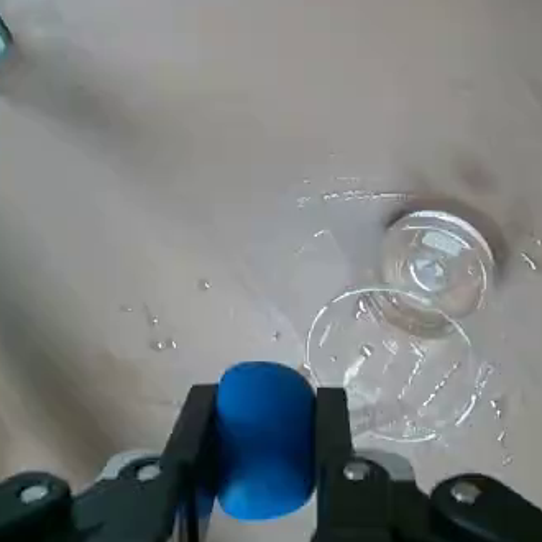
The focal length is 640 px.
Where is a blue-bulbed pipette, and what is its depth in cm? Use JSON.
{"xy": [266, 462], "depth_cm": 13.0}
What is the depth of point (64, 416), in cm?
61.6
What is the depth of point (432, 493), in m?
0.105
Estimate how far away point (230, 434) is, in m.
0.132
